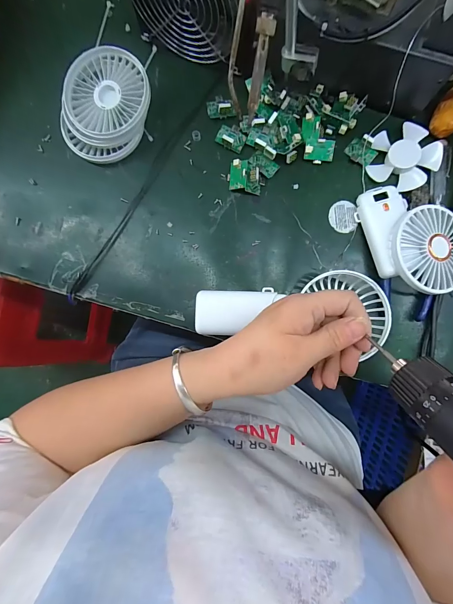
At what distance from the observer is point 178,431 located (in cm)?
29.5

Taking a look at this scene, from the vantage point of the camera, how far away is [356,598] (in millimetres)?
181

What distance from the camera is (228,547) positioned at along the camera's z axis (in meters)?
0.192

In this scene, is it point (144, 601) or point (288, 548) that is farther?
point (288, 548)

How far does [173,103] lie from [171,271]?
19.3 cm

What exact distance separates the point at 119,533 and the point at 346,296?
218 mm

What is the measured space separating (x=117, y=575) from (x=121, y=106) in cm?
38.5

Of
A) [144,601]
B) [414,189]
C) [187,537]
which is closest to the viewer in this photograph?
[144,601]

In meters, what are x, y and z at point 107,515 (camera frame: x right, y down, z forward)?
(-0.074, 0.133, 0.189)

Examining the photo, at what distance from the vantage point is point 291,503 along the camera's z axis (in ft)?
0.733

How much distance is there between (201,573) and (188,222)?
297 millimetres

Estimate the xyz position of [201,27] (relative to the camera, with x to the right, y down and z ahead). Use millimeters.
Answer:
(-24, -269, 298)

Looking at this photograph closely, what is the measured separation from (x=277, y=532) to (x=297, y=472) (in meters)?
0.068

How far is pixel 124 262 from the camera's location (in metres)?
0.338

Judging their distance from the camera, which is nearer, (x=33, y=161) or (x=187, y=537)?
(x=187, y=537)

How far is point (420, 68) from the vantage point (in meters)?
0.315

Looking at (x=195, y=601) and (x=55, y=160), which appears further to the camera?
(x=55, y=160)

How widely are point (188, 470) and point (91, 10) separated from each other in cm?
49.0

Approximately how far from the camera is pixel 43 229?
338 mm

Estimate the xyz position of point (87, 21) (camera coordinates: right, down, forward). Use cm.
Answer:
(-15.9, -32.0, 34.7)

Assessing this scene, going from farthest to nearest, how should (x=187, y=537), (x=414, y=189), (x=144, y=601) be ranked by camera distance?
(x=414, y=189), (x=187, y=537), (x=144, y=601)

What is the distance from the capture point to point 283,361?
0.216 metres

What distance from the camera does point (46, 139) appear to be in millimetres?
345
